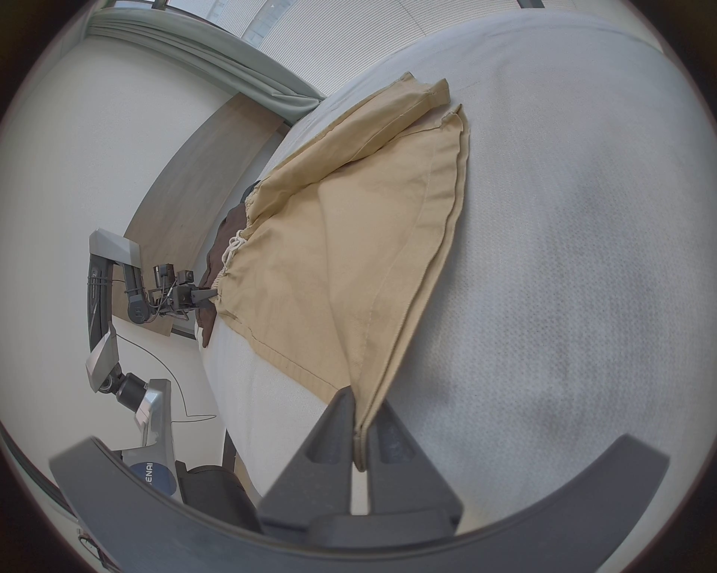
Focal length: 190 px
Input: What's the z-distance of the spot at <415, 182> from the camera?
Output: Approx. 118 mm.
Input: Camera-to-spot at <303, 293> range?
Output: Approx. 162 mm.
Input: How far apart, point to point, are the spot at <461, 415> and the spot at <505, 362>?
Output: Approx. 28 mm.
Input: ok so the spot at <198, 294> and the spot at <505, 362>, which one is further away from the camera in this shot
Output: The spot at <198, 294>.
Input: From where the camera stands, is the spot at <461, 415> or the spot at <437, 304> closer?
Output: The spot at <461, 415>.
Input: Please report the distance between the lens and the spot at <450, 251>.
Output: Approx. 93 mm.
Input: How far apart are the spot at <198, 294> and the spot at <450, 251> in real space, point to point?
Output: Approx. 470 mm.
